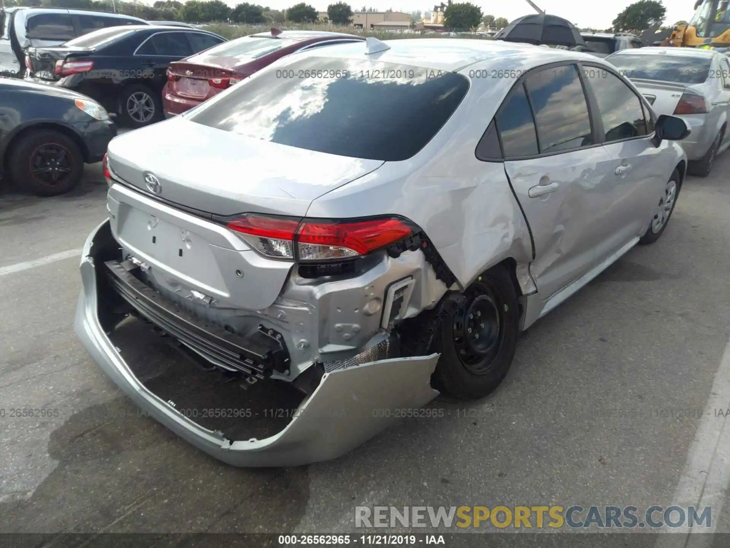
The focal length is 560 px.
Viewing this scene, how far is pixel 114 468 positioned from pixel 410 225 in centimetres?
159

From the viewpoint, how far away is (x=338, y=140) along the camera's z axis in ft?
7.89

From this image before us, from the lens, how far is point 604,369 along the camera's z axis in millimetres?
3195

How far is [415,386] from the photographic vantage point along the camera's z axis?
2.25 meters

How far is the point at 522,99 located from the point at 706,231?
3.79m

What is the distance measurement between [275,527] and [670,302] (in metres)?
3.32

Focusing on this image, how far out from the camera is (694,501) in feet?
7.61

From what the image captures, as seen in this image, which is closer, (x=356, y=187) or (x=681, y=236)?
(x=356, y=187)

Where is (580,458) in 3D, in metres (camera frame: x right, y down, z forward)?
(0.97, 0.83, 2.51)

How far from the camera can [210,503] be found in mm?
2178

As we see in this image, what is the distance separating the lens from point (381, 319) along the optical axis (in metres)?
2.09

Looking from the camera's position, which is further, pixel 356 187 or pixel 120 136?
pixel 120 136

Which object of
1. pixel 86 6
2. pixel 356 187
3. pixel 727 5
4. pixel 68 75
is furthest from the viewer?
pixel 86 6

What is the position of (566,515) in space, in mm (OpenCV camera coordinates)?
(803, 963, 2219)

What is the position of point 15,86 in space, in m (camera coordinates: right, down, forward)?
(-3.51, -1.88, 5.57)

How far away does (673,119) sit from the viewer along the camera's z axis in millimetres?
4074

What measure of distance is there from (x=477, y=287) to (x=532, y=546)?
1104 mm

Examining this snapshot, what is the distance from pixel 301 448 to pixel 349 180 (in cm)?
101

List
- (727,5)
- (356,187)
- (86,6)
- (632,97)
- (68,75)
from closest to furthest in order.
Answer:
(356,187), (632,97), (68,75), (727,5), (86,6)

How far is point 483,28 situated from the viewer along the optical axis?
51.4 m

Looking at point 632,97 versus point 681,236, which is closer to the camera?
point 632,97

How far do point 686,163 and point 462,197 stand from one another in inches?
151

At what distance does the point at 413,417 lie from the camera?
2.69m
